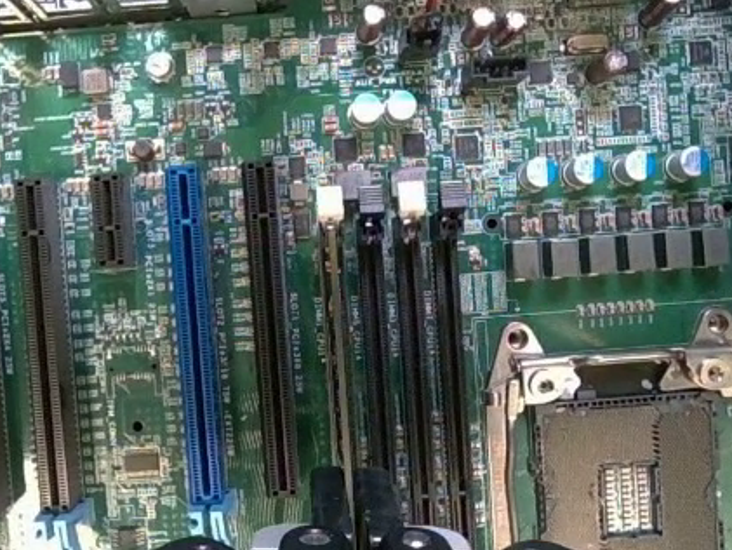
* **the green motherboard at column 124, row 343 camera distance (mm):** 187
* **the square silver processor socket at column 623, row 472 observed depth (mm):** 198
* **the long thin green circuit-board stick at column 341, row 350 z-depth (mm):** 184
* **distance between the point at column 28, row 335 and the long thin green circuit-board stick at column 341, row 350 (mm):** 87
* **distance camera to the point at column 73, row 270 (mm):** 186
